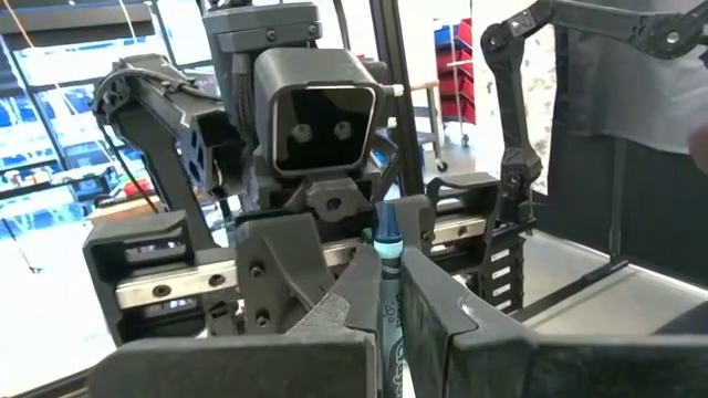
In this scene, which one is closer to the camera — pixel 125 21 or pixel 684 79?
pixel 684 79

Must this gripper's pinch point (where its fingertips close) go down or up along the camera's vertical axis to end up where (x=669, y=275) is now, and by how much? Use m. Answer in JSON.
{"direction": "down", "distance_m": 0.327}

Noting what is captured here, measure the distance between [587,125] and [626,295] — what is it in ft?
2.691

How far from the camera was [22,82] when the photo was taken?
294.3 cm

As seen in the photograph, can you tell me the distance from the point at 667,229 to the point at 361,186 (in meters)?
2.001

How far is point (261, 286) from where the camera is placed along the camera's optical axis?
15.8 centimetres

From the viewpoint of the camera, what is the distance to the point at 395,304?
95mm

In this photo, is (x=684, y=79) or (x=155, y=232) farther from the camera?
(x=684, y=79)

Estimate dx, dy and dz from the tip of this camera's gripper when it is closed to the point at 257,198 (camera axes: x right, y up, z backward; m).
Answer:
(-0.058, 0.021, -0.062)

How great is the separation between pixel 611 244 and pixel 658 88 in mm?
835

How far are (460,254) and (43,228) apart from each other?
409.1 centimetres

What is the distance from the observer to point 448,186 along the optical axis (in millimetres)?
215

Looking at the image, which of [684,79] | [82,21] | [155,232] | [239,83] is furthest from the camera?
[82,21]

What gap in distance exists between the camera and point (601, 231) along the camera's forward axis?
1.903 metres

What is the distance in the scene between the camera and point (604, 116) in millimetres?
1630

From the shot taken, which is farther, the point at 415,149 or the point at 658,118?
the point at 658,118

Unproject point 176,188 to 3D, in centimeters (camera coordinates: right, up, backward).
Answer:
(-25.1, 1.9, -49.5)

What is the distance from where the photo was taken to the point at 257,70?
17.2cm

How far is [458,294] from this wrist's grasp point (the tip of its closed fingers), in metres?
0.037

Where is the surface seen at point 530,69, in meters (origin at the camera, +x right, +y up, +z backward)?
(0.901, 0.695, -1.855)

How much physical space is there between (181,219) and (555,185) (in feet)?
7.322

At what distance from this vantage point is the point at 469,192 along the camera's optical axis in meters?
0.215

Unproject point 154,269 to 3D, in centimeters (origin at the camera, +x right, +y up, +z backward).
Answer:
(-9.2, -3.0, -16.1)

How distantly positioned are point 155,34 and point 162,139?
11.544ft

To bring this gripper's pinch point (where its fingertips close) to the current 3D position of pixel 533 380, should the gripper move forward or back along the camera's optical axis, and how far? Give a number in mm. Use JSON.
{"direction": "back", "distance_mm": 73}

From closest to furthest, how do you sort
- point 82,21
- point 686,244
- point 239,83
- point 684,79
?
point 239,83 → point 684,79 → point 686,244 → point 82,21

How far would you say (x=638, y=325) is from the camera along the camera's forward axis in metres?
1.467
